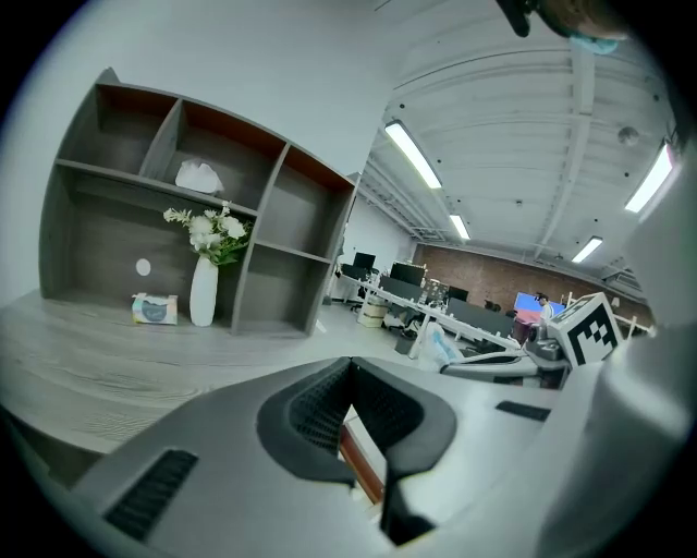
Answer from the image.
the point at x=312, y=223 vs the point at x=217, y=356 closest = the point at x=217, y=356
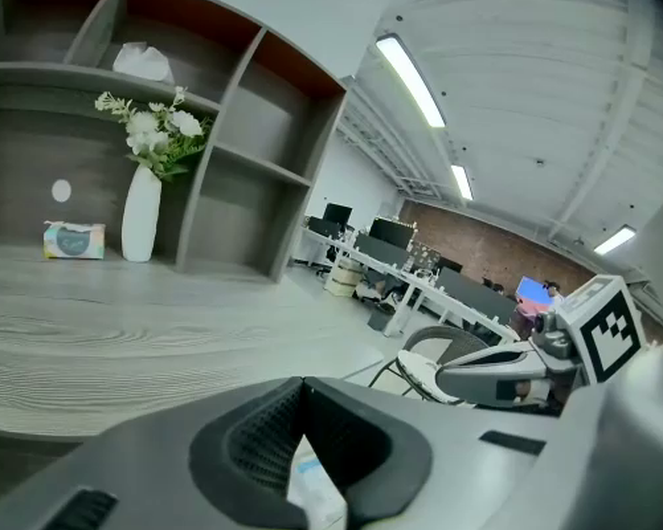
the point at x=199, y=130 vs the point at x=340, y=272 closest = the point at x=199, y=130
